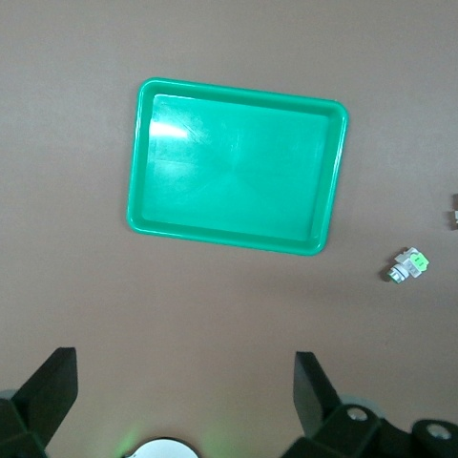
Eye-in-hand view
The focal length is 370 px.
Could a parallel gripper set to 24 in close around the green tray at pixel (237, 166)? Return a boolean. true
